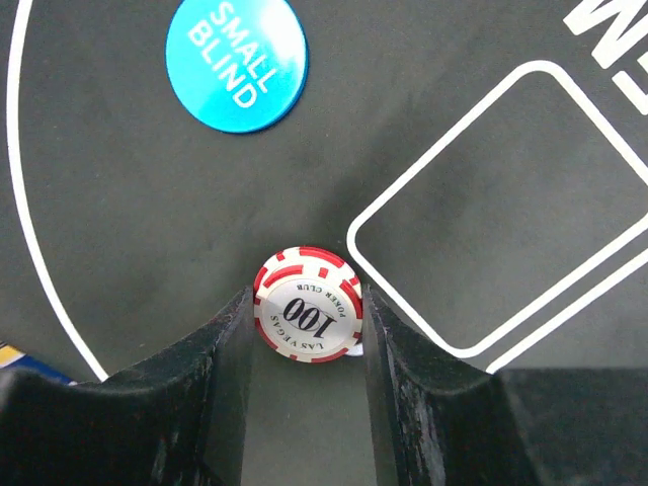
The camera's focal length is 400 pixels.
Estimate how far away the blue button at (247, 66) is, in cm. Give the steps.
True size ~ 5.0 cm
Edges: (167, 66), (307, 66)
Size in pixels = 307 - 167 = 140 px
Depth = focal length * true size / size in pixels = 400 * 5.0 / 140 = 14.3 cm
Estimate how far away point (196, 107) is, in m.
0.142
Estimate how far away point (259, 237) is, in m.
0.156
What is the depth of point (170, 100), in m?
0.147
